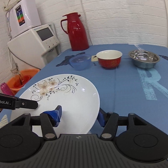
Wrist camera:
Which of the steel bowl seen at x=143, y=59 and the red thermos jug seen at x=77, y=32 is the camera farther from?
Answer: red thermos jug
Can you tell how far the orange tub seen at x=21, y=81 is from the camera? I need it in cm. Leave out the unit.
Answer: 71.1
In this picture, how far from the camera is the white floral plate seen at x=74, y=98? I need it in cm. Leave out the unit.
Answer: 17.0
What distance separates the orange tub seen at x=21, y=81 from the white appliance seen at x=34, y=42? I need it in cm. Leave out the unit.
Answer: 35.1
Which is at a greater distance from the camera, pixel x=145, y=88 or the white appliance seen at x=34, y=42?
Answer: white appliance seen at x=34, y=42
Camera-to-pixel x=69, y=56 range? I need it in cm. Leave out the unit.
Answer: 61.5
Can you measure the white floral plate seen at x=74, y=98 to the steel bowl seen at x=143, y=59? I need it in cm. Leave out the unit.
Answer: 38.4
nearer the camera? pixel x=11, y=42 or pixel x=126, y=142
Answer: pixel x=126, y=142
